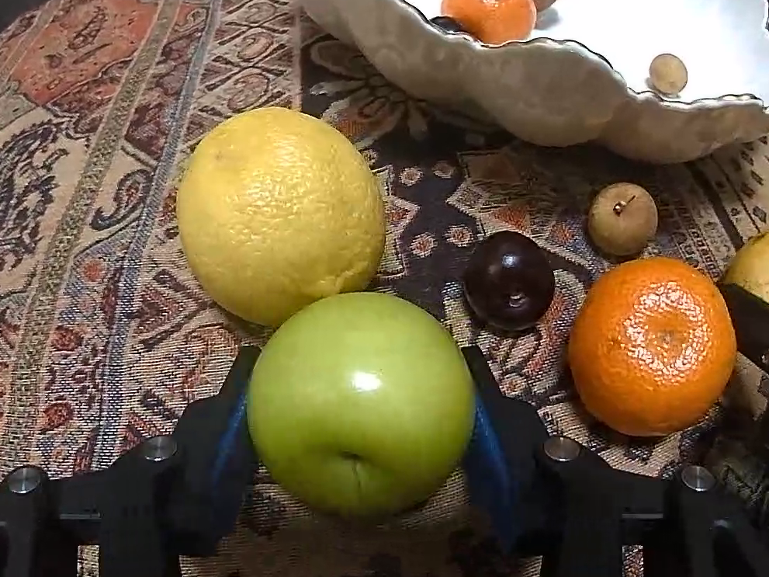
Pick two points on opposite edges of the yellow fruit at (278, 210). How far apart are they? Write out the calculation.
Actual span ≈ 4.8 cm
Edge pixels: (184, 251), (370, 171)
Apparent span = sqrt((370 - 184)^2 + (251 - 171)^2) = 202 px
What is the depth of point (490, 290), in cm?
12.5
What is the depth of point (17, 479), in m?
0.06
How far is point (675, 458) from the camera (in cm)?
10.6
